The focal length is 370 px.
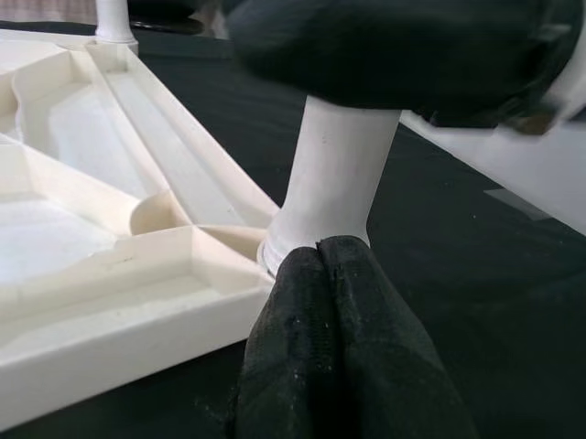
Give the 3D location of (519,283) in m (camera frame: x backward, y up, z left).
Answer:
(-0.328, -0.054, -0.203)

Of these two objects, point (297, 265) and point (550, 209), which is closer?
point (297, 265)

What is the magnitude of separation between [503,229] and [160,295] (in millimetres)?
380

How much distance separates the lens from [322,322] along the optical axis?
6.3cm

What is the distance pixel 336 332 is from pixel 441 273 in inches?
10.90

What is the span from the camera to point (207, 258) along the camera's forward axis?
19.3 centimetres

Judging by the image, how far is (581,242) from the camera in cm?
43.0

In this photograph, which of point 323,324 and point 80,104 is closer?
point 323,324

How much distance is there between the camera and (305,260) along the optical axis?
3.21 inches

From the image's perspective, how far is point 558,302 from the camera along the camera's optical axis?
32.0 centimetres

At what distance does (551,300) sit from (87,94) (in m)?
0.502

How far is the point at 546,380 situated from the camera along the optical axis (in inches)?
9.46

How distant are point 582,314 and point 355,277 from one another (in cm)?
34.5

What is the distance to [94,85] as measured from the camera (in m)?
0.424

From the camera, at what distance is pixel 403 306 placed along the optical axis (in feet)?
0.226

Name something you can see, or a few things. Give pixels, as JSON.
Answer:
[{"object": "leg socket", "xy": [334, 175]}]

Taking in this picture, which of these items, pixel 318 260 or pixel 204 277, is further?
pixel 204 277

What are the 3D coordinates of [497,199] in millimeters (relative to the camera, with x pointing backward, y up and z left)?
(-480, 31, -268)
